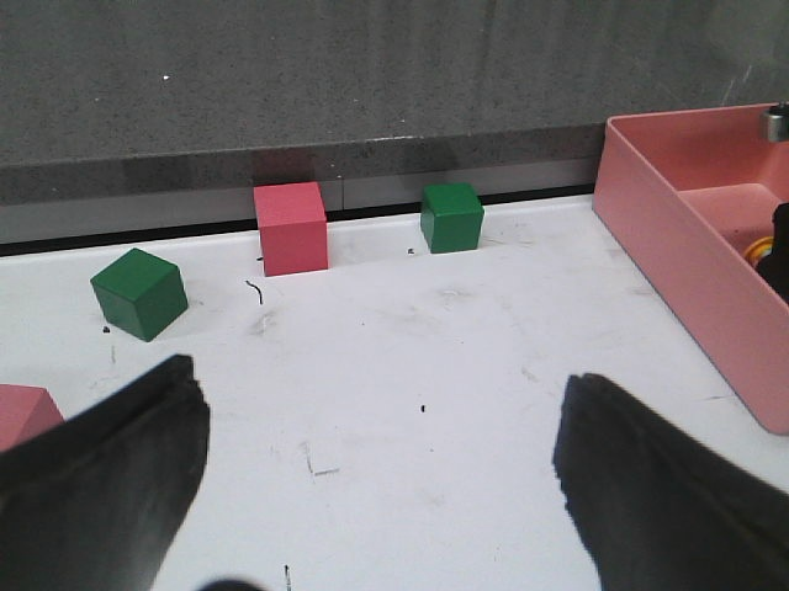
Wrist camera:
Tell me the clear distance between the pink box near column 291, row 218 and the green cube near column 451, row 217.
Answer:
roughly 9.6 cm
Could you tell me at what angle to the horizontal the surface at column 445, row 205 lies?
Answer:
roughly 2 degrees
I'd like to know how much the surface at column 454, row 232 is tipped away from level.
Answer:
roughly 88 degrees
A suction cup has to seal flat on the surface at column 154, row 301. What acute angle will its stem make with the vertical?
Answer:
roughly 88 degrees
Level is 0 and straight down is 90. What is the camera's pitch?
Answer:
roughly 45 degrees
